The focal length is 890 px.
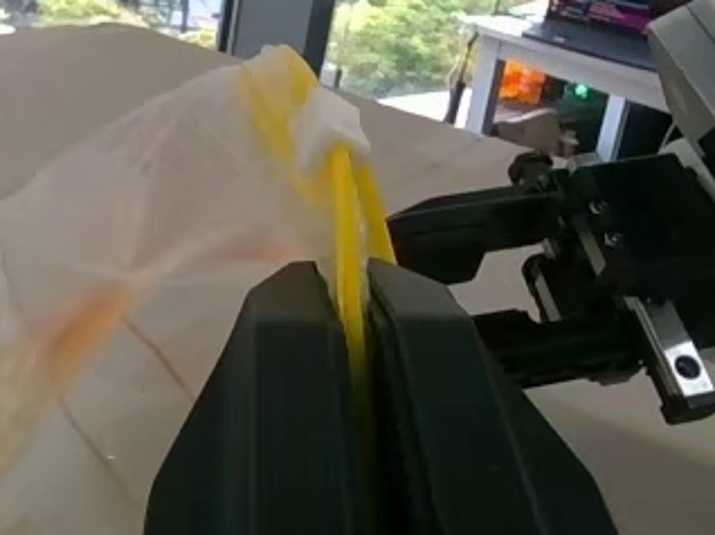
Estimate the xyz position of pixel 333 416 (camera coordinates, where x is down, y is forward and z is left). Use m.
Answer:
(0.011, 0.069, 0.002)

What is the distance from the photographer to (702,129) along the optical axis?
19.1 centimetres

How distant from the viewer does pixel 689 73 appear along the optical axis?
0.621ft

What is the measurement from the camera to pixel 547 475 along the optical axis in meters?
0.07

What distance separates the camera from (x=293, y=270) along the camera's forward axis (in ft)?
0.29

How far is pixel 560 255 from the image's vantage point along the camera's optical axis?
0.23 meters

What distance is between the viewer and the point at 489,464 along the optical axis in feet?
0.22

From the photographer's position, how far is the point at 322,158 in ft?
0.35

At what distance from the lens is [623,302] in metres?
0.21

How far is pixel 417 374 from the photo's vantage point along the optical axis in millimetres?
73

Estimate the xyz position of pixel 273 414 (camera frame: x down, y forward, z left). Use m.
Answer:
(0.011, 0.068, 0.007)

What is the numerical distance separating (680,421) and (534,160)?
7.6 centimetres

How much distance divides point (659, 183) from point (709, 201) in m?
0.01

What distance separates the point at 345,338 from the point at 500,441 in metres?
0.02

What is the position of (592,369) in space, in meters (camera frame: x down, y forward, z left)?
(0.024, 0.220, -0.055)
